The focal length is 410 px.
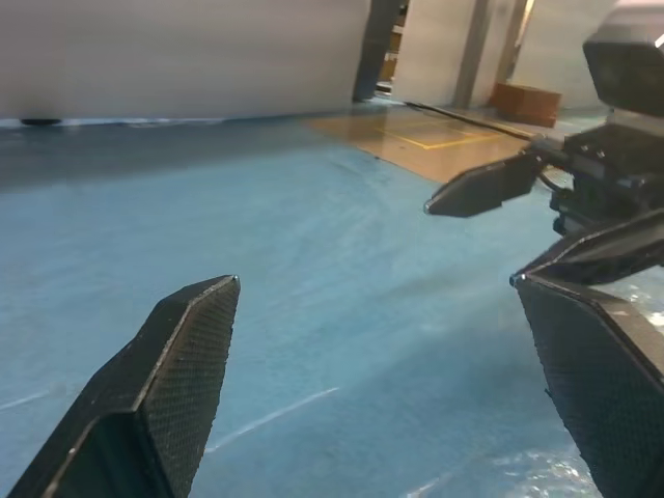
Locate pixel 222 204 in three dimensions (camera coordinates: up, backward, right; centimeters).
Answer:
(4.0, -36.0, -9.8)

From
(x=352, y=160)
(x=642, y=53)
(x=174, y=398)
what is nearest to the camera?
(x=174, y=398)

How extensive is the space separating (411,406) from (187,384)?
133 millimetres

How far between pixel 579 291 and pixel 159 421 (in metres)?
0.08

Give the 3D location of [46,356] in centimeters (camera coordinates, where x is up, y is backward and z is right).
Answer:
(-5.1, -19.2, -13.8)

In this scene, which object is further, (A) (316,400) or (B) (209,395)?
(A) (316,400)

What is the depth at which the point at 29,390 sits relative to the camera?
0.17 meters

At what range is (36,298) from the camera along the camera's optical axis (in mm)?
227

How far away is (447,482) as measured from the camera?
15.1cm

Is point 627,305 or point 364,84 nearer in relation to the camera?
point 627,305

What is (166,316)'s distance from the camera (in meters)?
0.07

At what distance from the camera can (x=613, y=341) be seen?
6.8 cm

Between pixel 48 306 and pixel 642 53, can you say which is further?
pixel 48 306

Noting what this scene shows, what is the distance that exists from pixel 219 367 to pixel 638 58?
0.673 feet

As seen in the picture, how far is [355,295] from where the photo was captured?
0.26 meters

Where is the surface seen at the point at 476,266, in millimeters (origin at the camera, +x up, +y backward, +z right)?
(-12, -300, 105)

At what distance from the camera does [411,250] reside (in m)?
0.32

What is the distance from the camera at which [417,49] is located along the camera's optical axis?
2.833 ft

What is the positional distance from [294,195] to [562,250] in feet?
0.88

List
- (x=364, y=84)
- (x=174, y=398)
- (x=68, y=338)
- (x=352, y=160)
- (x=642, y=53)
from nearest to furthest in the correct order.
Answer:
(x=174, y=398) → (x=642, y=53) → (x=68, y=338) → (x=352, y=160) → (x=364, y=84)

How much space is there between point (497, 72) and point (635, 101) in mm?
874

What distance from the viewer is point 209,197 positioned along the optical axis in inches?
14.61

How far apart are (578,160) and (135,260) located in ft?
0.88
